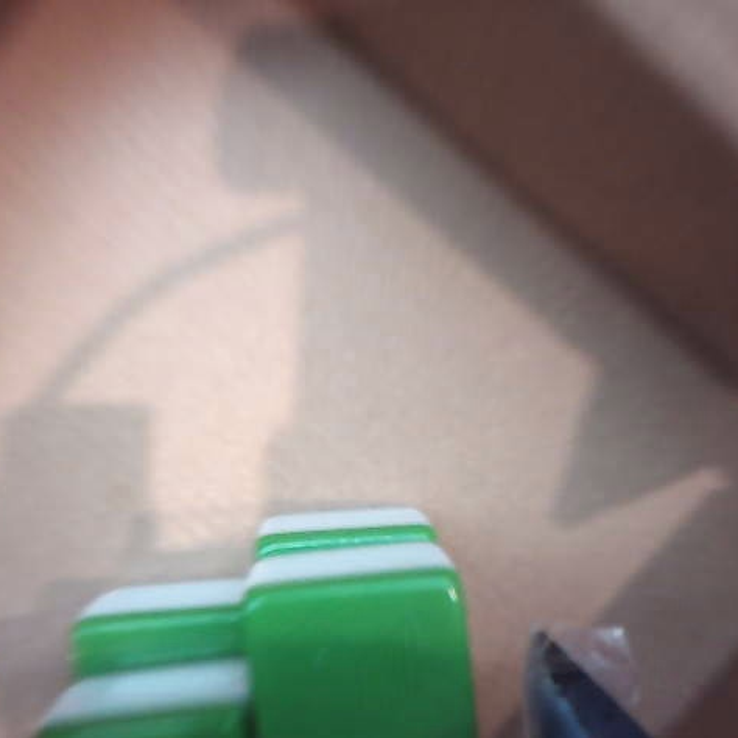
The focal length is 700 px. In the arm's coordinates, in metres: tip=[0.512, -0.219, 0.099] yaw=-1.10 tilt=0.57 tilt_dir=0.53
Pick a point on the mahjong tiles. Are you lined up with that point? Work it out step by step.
Mahjong tiles: at (323, 639)
Where the gripper would land: (250, 655)
Error right in the picture: about 0.009 m
Error up in the picture: about 0.003 m
Picture right, in the arm's axes = (cos(yaw), sin(yaw)) = (cos(-1.10), sin(-1.10)) = (0.454, -0.891)
Picture up, in the arm's axes = (-sin(yaw), cos(yaw)) = (0.891, 0.454)
Move = error right * picture right + error up * picture up = 0.009 * (0.454, -0.891) + 0.003 * (0.891, 0.454) = (0.007, -0.007) m
Goal = tip + move = (0.512, -0.219) + (0.007, -0.007) = (0.519, -0.226) m
Length of the move = sqrt(0.007^2 + (-0.007)^2) = 0.010 m
Lined up (within 0.02 m)? 0.010 < 0.02, so yes
